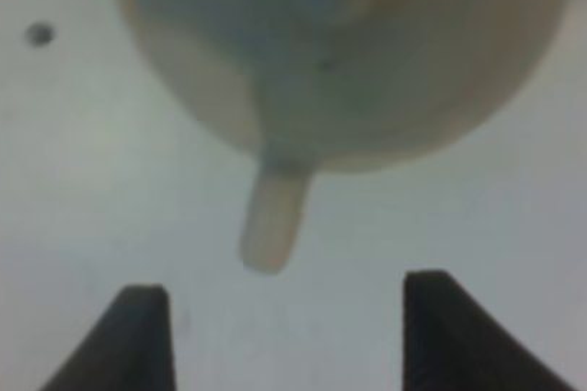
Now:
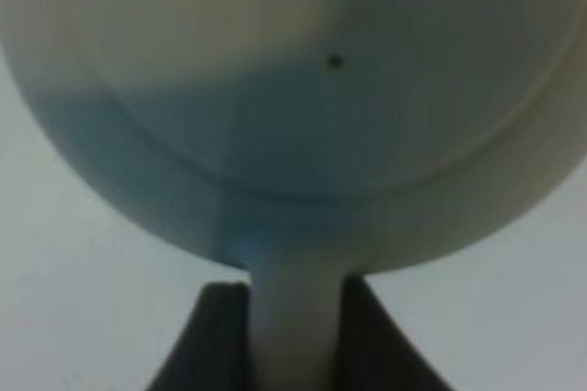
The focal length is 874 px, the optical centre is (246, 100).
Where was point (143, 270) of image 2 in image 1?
[170, 150]
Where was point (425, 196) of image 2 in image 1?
[390, 78]
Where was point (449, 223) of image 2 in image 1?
[410, 101]
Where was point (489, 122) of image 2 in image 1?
[439, 19]
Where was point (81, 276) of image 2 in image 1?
[121, 155]
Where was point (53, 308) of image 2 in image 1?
[99, 182]
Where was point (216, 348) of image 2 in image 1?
on the gripper
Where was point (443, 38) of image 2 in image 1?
out of view
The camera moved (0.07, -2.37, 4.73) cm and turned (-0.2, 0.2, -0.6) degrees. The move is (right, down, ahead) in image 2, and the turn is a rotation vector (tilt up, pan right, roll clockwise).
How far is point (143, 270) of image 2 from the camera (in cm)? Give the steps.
Match in image 1: (170, 150)
Lens distortion: small
Without the rotation = (170, 150) rotated by (0.2, -0.2, 0.6) degrees = (166, 146)
Parallax in y = 146 − 270 = -124 px
Pixels from centre = 146 − 100 = 46 px
Depth = (focal length × move down − pixels from centre × move ahead) / parallax = (874 × (-2.37) − 46 × 4.73) / (-124) = (-2071.38 − 217.58) / (-124) = -2288.96 / (-124) = 18.5 cm
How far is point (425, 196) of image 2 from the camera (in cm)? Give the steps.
Match in image 1: (390, 78)
Lens distortion: small
Without the rotation = (390, 78) rotated by (0.2, -0.2, 0.6) degrees = (387, 76)
Parallax in y = 76 − 196 = -120 px
Pixels from centre = 76 − 100 = -24 px
Depth = (focal length × move down − pixels from centre × move ahead) / parallax = (874 × (-2.37) − (-24) × 4.73) / (-120) = (-2071.38 − (-113.52)) / (-120) = -1957.86 / (-120) = 16.3 cm
